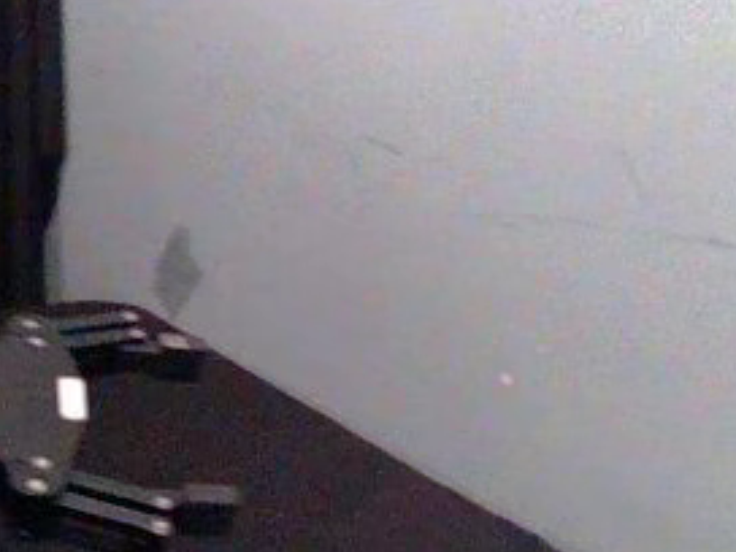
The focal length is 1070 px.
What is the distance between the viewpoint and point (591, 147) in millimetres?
540

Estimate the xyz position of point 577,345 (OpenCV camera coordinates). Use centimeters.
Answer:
(10.2, 3.5, 55.6)

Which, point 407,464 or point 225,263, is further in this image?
point 225,263

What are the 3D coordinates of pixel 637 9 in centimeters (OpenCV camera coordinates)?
(11.8, -11.9, 51.5)

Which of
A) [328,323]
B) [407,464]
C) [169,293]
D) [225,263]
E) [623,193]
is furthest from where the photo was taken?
[169,293]

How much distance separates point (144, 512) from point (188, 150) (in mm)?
501

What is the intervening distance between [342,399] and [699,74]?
1.000ft

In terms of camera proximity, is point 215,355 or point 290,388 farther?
point 215,355

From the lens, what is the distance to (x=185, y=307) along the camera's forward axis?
2.717 feet

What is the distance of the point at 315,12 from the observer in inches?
26.59

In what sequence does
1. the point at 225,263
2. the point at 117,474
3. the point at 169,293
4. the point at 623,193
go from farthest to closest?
the point at 169,293 > the point at 225,263 > the point at 117,474 > the point at 623,193

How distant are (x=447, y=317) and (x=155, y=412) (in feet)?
0.66

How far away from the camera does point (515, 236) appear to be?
0.58 metres

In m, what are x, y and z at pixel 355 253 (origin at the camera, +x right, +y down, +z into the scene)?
(-0.009, -0.014, 0.671)

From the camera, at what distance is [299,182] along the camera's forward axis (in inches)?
27.85

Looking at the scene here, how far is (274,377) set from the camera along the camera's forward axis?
747mm

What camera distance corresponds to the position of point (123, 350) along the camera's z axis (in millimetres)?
397

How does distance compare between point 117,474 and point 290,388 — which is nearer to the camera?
point 117,474

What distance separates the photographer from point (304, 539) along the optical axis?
1.798ft

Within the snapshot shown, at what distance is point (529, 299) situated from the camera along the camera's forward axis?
57.6cm

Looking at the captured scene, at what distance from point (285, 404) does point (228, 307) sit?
0.11m

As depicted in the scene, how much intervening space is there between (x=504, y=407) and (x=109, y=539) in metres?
0.31

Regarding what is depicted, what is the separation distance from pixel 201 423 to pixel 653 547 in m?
0.28
